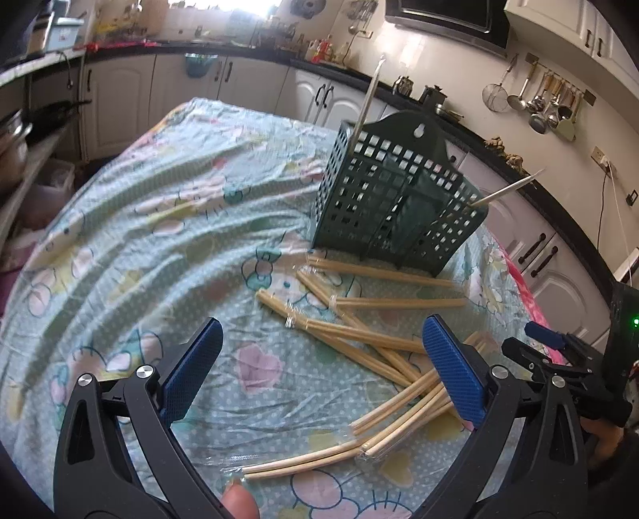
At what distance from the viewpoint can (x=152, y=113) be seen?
0.952m

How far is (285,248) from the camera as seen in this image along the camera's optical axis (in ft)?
0.785

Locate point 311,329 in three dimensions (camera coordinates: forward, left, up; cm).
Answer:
(18.0, 0.6, -5.6)

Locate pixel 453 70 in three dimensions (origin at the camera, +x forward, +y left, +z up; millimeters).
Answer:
(951, -768, 1055)

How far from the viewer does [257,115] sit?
0.524 metres

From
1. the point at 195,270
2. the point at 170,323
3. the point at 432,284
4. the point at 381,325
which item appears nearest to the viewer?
the point at 170,323

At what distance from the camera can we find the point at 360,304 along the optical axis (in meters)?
0.213

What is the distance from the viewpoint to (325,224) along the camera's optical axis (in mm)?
237

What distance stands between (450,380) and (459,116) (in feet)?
3.964

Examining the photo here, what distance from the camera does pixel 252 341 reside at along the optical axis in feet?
0.530

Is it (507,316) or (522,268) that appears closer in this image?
(507,316)

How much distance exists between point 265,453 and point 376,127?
0.299 metres

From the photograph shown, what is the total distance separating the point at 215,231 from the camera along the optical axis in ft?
0.711

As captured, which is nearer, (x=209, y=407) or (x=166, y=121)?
(x=209, y=407)

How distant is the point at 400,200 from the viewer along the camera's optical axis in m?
0.221

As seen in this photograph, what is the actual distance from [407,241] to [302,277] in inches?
4.83

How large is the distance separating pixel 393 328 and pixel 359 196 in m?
0.124

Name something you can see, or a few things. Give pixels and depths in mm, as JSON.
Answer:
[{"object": "light blue cartoon-print cloth", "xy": [160, 200], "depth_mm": 224}, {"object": "black counter", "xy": [526, 191], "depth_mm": 510}, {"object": "dark green perforated utensil holder", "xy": [399, 200], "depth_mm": 221}]
